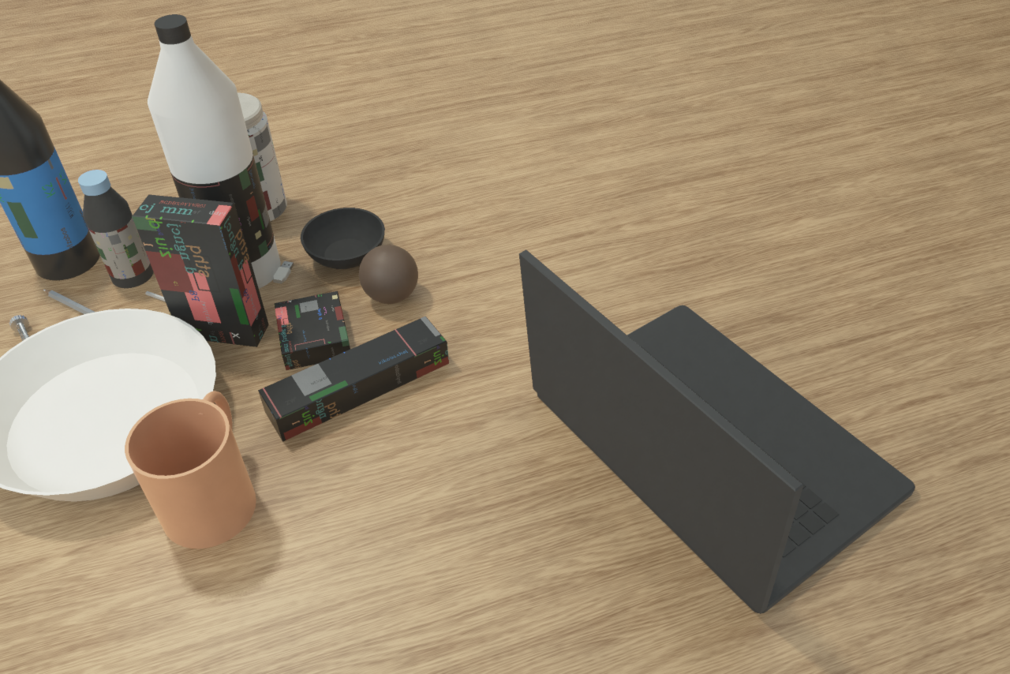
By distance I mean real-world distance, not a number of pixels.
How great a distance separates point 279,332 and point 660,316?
1.361 feet

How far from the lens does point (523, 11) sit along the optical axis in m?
1.537

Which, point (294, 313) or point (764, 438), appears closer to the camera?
point (764, 438)

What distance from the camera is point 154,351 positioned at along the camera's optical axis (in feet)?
3.166

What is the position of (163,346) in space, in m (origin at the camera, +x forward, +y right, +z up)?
(0.960, -0.367, -0.010)

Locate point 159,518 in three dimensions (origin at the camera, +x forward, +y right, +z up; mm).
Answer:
(782, -303, -159)

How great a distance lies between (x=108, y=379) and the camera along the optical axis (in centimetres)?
94.3

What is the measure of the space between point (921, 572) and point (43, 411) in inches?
33.60

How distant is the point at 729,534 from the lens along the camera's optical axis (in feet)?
2.336

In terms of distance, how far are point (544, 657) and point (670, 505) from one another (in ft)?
0.552

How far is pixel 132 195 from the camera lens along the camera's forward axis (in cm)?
117.9

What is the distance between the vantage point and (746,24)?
148.9 cm

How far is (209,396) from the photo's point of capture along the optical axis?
2.644 ft

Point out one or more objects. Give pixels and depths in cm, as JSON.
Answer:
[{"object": "laptop", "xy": [701, 447], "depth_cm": 67.7}, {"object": "bottle", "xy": [114, 231], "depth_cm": 99.3}]

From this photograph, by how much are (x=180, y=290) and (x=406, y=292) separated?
238 millimetres

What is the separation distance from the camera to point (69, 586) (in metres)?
0.777

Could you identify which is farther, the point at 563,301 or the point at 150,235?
the point at 150,235

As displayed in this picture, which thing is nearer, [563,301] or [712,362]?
[563,301]
